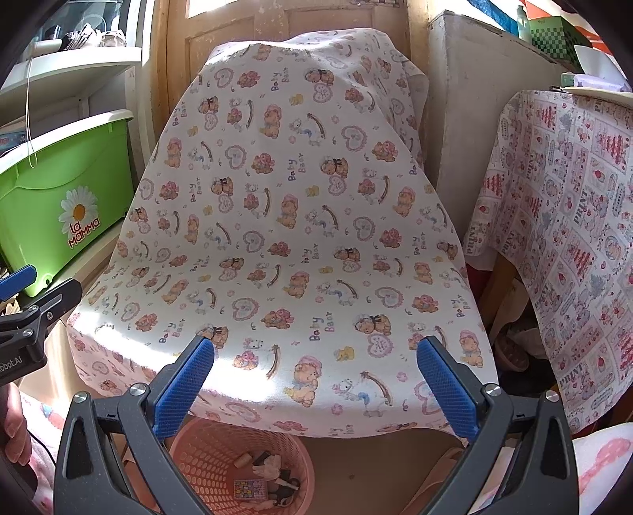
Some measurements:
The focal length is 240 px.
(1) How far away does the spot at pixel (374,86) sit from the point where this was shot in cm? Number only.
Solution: 30.3
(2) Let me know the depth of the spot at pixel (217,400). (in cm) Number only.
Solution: 18.4
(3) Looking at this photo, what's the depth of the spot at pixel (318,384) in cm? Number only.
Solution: 18.7
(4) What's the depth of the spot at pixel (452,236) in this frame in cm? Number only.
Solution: 33.1
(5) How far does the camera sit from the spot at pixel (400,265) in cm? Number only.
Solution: 32.5
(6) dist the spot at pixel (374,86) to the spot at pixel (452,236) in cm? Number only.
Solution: 27.0
